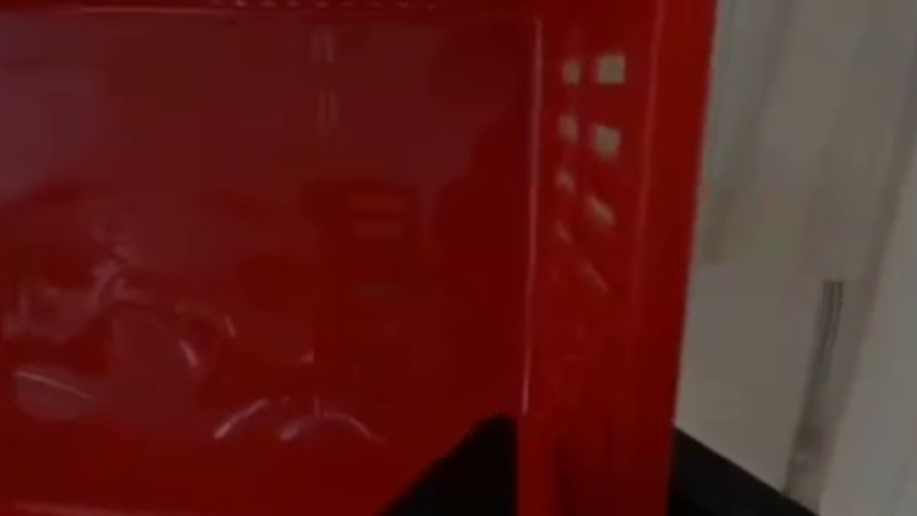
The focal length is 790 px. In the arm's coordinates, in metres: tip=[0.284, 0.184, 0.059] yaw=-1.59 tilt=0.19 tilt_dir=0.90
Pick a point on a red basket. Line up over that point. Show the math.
Red basket: pixel (217, 239)
Going straight down, the gripper lands at: (608, 325)
Offset right in the picture ≈ -0.082 m
Offset up in the picture ≈ 0.022 m
Picture right, in the arm's axes = (cos(yaw), sin(yaw)) = (cos(-1.59), sin(-1.59)) = (-0.019, -1.000)
Picture up, in the arm's axes = (-sin(yaw), cos(yaw)) = (1.000, -0.019)
Move = offset right × picture right + offset up × picture up = -0.082 × (-0.019, -1.000) + 0.022 × (1.000, -0.019) = (0.024, 0.082) m
Target = tip + move = (0.284, 0.184) + (0.024, 0.082) = (0.308, 0.266) m
Distance to move = √(0.024² + 0.082²) = 0.085 m
Lined up to begin with (within 0.02 m)? 0.085 ≥ 0.02, so no
